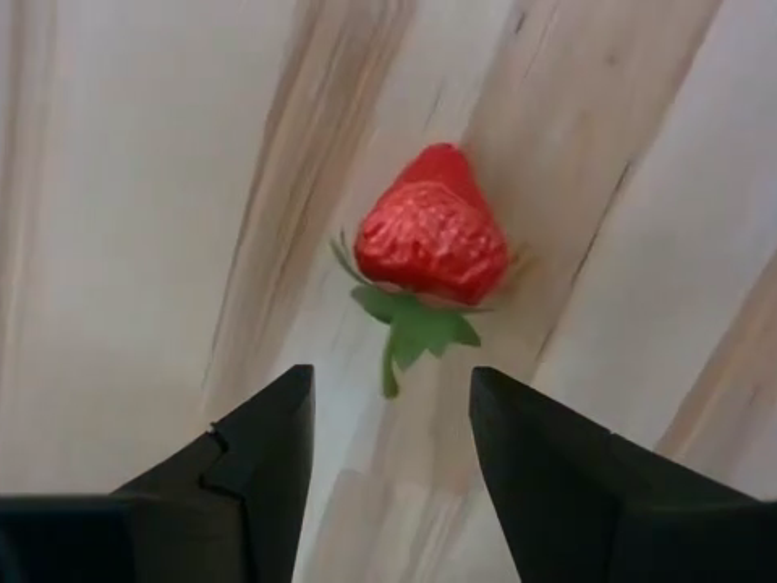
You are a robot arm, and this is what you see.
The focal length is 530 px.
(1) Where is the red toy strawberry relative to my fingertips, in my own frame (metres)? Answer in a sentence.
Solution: It needs 0.006 metres right, 0.029 metres up and 0.000 metres back.
